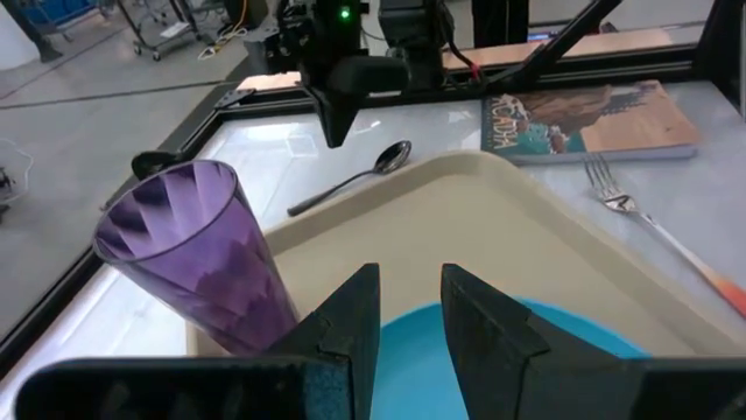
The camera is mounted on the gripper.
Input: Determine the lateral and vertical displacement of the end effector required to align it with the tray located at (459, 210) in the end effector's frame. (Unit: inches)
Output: 3.0 inches to the right, 3.1 inches down
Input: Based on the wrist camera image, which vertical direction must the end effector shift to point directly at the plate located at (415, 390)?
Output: down
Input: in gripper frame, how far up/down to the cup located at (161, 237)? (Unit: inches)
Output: 2.2 inches down
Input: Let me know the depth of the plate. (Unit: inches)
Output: 10.6 inches
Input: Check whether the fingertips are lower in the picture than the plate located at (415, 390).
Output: no
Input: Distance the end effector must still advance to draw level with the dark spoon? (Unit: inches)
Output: 15.2 inches
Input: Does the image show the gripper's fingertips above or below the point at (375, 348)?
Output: above
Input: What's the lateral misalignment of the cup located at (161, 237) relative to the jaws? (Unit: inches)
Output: 6.7 inches to the left
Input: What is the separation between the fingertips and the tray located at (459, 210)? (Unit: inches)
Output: 11.9 inches
